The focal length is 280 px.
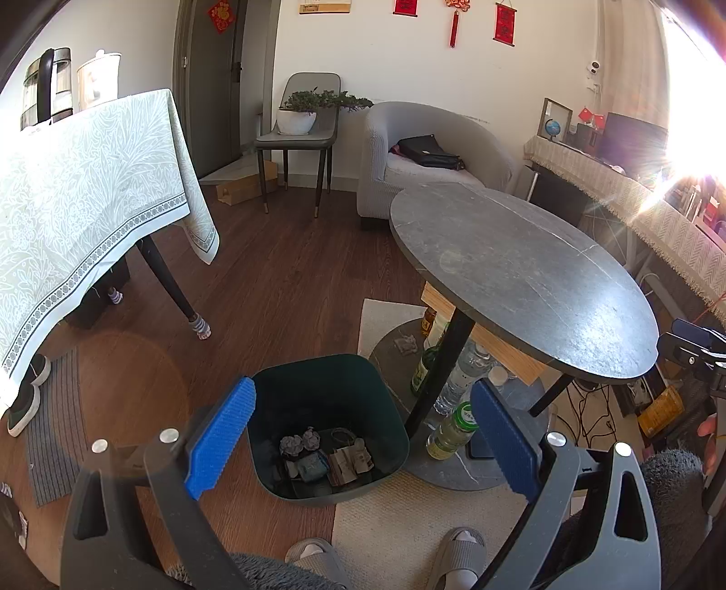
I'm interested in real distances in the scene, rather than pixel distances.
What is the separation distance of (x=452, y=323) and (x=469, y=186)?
0.357m

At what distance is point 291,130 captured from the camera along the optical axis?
4.113ft

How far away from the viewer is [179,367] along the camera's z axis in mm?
690

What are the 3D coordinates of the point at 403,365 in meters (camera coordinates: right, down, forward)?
(0.100, 0.151, 0.636)

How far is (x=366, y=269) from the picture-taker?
113.4 cm

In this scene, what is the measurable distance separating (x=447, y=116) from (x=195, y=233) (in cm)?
148.9

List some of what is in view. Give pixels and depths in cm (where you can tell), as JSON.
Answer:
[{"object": "pale green patterned cloth", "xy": [82, 200]}, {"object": "crumpled grey scrap", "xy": [406, 345], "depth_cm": 68.1}, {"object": "cream rug", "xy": [409, 522], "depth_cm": 46.3}, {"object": "small blue-grey packet", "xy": [313, 468], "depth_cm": 50.6}]

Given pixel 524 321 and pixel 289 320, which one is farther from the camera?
pixel 289 320

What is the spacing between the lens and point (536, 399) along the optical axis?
22.66 inches

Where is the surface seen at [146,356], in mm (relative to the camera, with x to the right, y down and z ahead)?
(-692, 180, 692)

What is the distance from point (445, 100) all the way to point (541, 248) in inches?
59.95

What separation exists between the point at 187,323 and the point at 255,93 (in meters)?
2.458

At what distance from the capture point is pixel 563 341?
0.202 metres

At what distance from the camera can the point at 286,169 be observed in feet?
5.360

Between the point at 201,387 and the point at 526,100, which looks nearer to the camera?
the point at 201,387

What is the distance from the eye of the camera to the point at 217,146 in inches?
80.32

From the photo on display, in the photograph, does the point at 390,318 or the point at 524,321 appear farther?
the point at 390,318

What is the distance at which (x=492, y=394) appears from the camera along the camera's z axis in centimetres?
9.4
